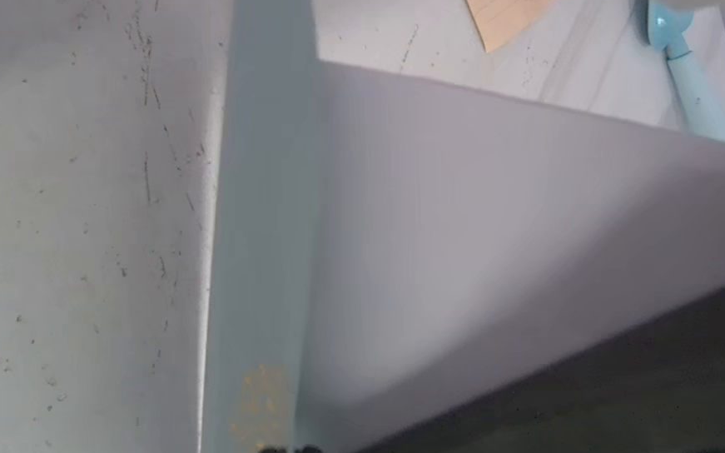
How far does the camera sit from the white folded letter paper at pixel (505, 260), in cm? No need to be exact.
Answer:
9cm
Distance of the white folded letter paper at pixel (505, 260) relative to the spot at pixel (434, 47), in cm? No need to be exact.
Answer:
23cm
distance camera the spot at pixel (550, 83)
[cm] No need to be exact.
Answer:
37cm
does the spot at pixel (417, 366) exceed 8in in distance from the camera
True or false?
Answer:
False
